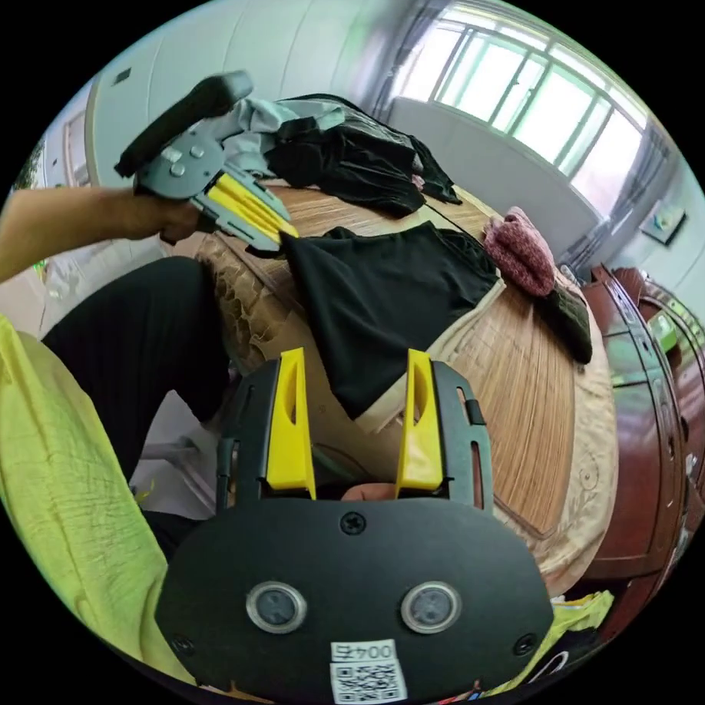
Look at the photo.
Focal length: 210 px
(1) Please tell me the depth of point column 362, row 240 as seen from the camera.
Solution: Somewhere near 36.8 cm.
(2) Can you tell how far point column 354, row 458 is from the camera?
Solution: Maybe 26.8 cm.
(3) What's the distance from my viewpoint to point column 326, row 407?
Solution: The depth is 26.3 cm.
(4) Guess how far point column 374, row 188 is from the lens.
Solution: The depth is 52.9 cm.
